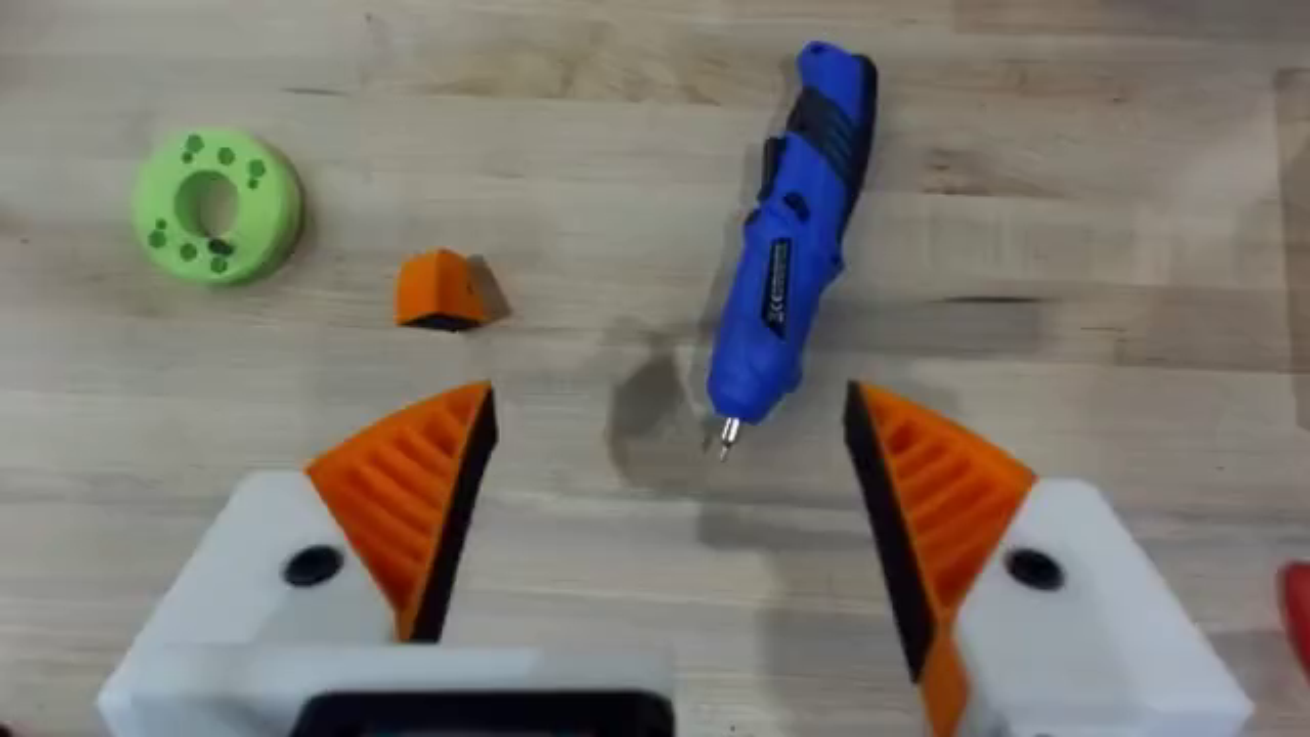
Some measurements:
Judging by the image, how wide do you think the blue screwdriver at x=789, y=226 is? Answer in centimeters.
Around 5.3 cm
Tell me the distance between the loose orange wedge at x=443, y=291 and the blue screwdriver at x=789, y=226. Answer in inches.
Around 7.0 in
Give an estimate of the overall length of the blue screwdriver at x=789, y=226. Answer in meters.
Around 0.201 m
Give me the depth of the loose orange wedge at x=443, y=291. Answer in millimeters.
Around 363 mm
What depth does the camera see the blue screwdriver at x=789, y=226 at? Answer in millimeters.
Around 386 mm
